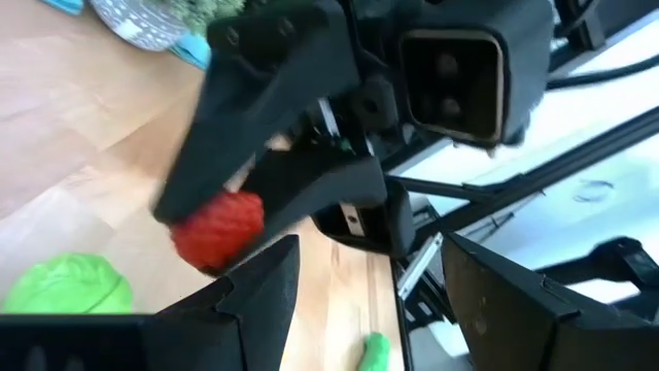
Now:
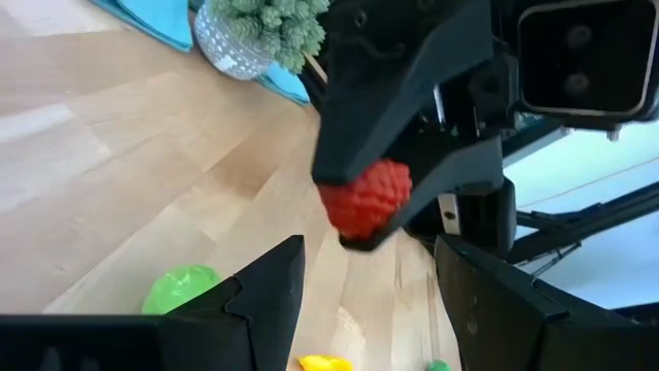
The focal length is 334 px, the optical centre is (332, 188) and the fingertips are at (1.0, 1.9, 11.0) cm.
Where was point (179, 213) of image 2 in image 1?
[66, 196]
